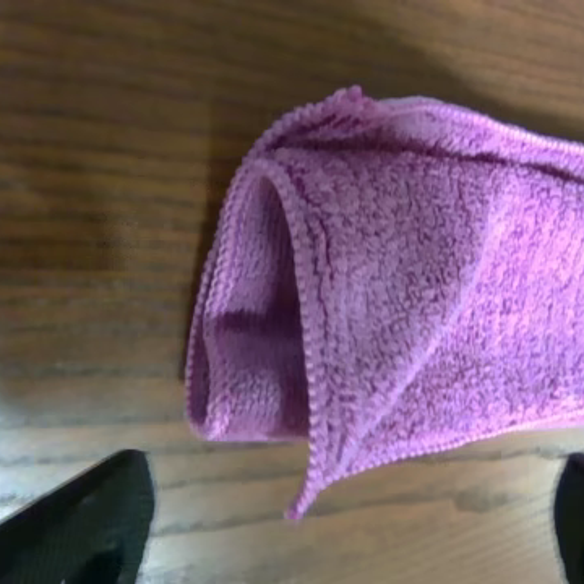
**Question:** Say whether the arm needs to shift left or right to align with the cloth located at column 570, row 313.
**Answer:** right

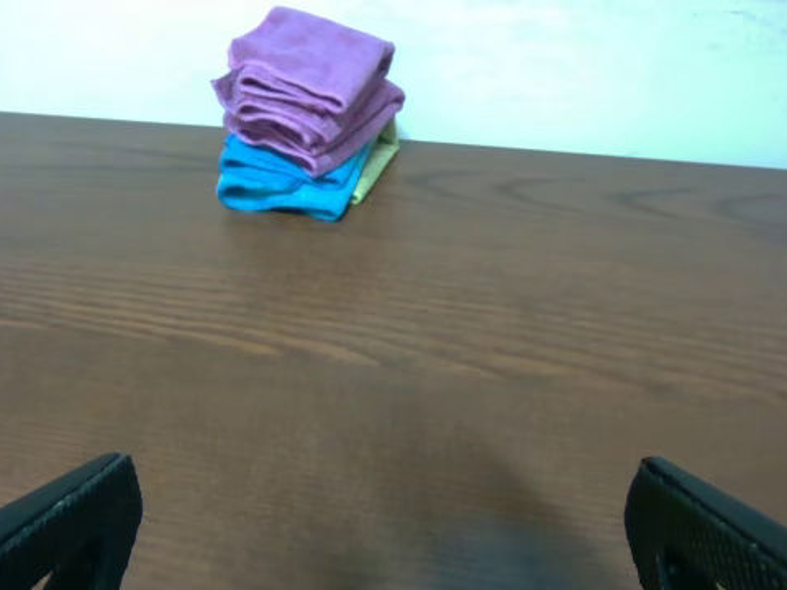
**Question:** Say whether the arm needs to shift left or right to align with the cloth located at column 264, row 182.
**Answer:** left

